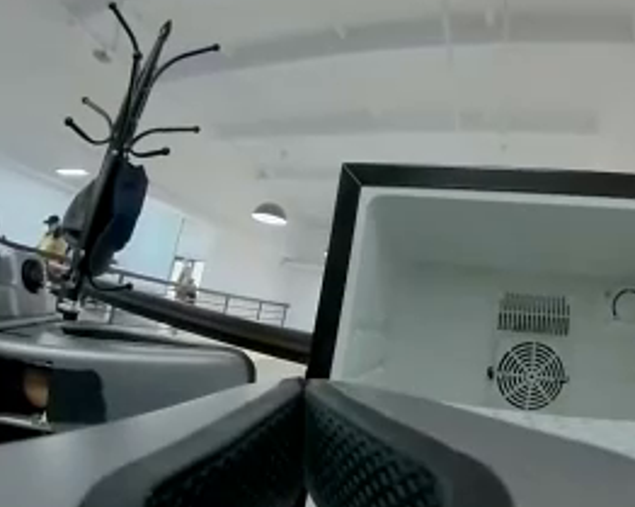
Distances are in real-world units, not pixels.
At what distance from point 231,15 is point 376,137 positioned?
9.418 feet

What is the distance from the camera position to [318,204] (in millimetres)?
7352

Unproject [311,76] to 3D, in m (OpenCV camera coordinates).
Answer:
(-0.069, -2.368, 4.540)

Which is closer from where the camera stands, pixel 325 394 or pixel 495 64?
pixel 325 394

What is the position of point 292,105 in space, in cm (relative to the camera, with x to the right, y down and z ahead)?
(-37.9, -223.1, 522.3)

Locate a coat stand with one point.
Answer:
(132, 120)

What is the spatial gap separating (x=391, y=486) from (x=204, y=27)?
5053 mm

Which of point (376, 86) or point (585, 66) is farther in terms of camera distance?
point (376, 86)

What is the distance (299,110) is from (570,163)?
4.161m

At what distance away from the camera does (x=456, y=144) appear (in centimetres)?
524.8

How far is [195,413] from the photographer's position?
9.0 centimetres

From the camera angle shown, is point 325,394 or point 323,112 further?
point 323,112

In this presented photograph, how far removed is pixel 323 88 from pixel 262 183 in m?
2.939

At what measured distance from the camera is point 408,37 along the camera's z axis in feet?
11.977

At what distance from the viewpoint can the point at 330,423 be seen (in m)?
0.100

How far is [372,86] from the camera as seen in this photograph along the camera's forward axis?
14.808 ft

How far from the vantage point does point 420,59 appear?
3905mm

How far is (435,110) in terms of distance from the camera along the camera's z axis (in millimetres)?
4740
